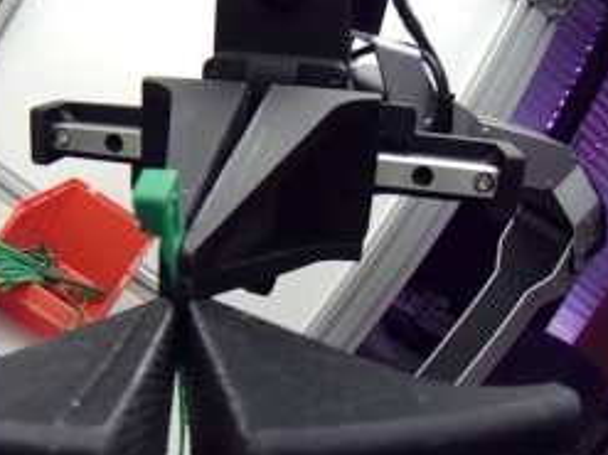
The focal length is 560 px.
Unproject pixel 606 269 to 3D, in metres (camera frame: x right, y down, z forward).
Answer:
(1.660, 0.268, 2.720)

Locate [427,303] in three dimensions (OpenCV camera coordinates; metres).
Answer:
(0.460, 0.284, 2.026)

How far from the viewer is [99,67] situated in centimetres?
78.8

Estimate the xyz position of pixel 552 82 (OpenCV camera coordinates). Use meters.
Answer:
(1.301, -0.682, 2.595)

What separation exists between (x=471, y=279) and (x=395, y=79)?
1835 mm

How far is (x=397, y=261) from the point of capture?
84.0cm

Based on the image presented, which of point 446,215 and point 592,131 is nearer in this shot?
point 446,215

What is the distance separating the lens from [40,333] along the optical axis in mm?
551

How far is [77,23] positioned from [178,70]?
181 mm

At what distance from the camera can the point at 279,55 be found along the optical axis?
183mm

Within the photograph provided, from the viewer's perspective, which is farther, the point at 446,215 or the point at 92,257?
the point at 446,215

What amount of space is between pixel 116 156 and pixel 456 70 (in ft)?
2.440

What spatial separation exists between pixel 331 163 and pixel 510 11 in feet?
2.512

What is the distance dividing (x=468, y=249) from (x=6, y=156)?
5.306 ft

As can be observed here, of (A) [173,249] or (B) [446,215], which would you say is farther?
(B) [446,215]

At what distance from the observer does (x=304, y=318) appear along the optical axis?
0.886m

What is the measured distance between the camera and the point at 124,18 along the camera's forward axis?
775 millimetres

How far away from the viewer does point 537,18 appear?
2.543 ft

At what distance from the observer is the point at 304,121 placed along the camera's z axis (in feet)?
0.446

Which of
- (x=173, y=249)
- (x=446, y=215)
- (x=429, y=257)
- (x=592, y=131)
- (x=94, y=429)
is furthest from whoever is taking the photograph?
(x=592, y=131)

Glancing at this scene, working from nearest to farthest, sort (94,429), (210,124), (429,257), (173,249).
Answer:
1. (94,429)
2. (173,249)
3. (210,124)
4. (429,257)

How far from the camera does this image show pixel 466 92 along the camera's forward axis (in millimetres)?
807

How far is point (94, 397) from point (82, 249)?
2.403 ft
